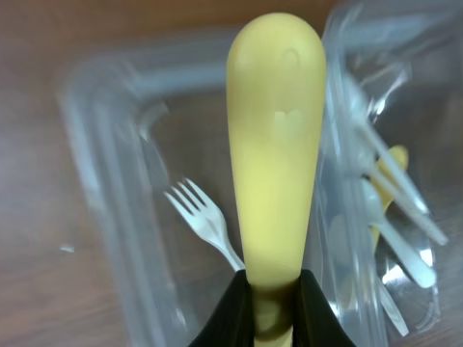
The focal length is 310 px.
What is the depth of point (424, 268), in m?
0.316
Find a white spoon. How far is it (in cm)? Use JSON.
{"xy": [422, 273], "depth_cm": 31.4}
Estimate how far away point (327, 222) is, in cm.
29.3
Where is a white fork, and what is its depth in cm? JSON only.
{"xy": [201, 212], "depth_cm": 26.7}
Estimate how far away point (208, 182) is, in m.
0.267
